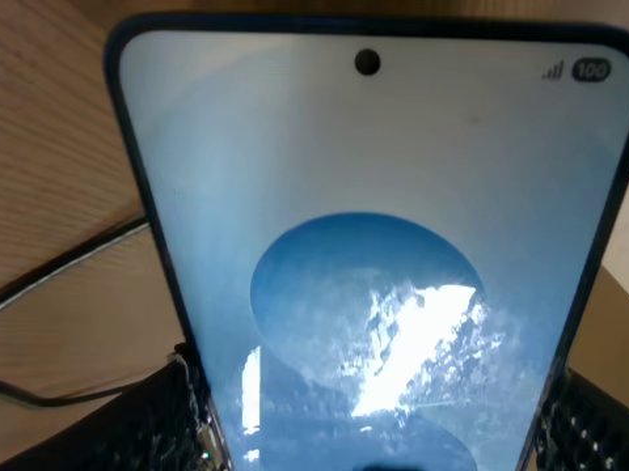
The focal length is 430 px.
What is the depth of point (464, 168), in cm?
7.2
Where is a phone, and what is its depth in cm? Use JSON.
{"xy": [383, 161], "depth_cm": 7.2}
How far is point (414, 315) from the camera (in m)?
0.085
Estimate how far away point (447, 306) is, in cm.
8.3
